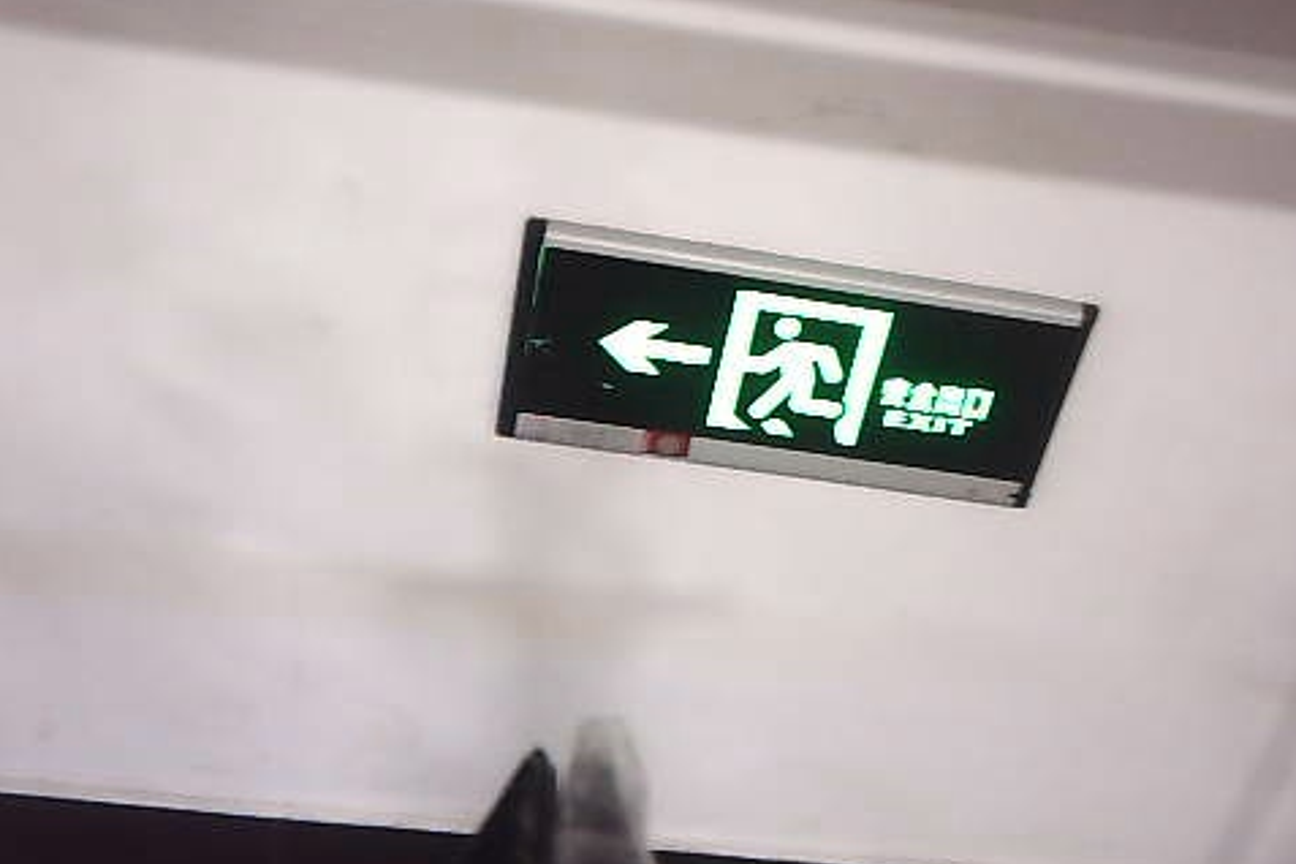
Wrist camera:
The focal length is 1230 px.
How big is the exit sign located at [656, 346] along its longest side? 378 millimeters.
